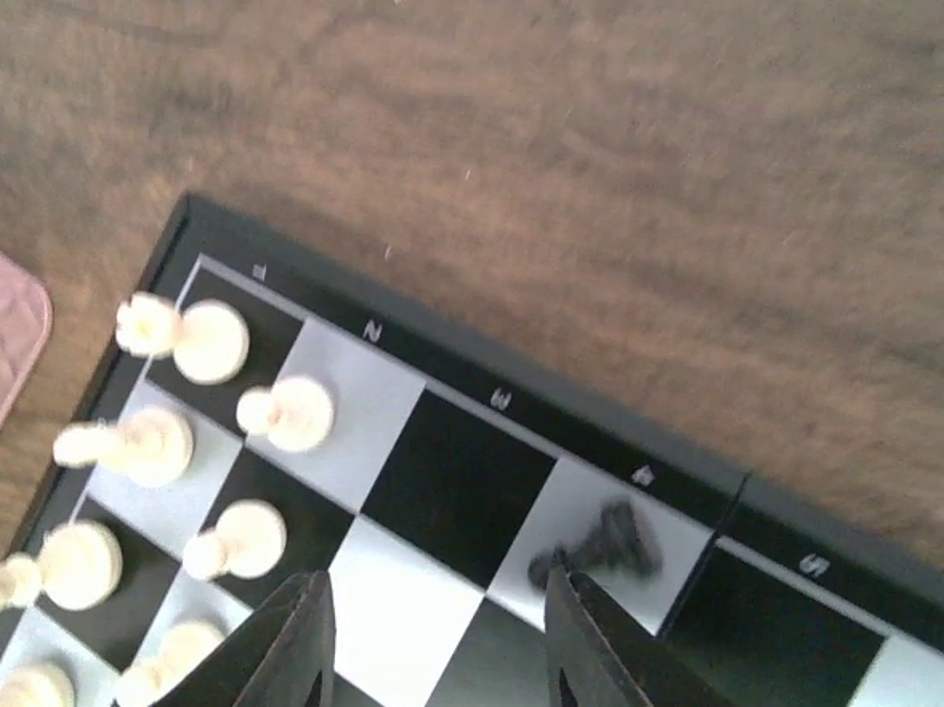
> How far is the board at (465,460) from my fingertips? Write numbers in words.
Four centimetres
